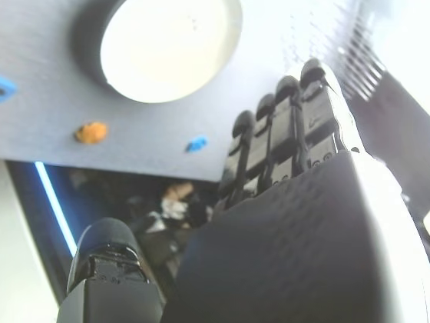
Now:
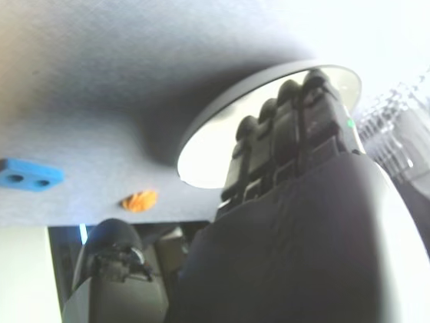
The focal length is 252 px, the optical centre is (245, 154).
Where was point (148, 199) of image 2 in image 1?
[99, 130]
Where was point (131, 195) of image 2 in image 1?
[82, 126]
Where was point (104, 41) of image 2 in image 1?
out of view
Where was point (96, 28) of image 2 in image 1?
out of view
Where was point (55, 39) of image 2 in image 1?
out of view
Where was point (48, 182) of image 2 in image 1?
[4, 92]
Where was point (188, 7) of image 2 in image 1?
out of view
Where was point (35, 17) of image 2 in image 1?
out of view
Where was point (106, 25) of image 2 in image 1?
out of view
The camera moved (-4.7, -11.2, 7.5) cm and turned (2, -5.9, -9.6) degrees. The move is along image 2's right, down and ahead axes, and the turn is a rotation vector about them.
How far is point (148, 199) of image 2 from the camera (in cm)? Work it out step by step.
Match in image 1: (99, 130)
Lens distortion: small
With the camera's turn undone = (99, 130) rotated by (-2, 5.9, 9.6) degrees = (137, 119)
Disparity in y = 119 - 199 = -80 px
Pixels from centre = 119 - 154 = -35 px
Depth = (focal length * move down - pixels from centre * move ahead) / disparity = (252 * (-11.2) - (-35) * 7.5) / (-80) = (-2822.4 - (-262.5)) / (-80) = -2559.9 / (-80) = 32.0 cm
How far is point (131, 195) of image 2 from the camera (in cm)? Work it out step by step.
Match in image 1: (82, 126)
Lens distortion: small
With the camera's turn undone = (82, 126) rotated by (-2, 5.9, 9.6) degrees = (123, 113)
Disparity in y = 113 - 195 = -82 px
Pixels from centre = 113 - 154 = -41 px
Depth = (focal length * move down - pixels from centre * move ahead) / disparity = (252 * (-11.2) - (-41) * 7.5) / (-82) = (-2822.4 - (-307.5)) / (-82) = -2514.9 / (-82) = 30.7 cm
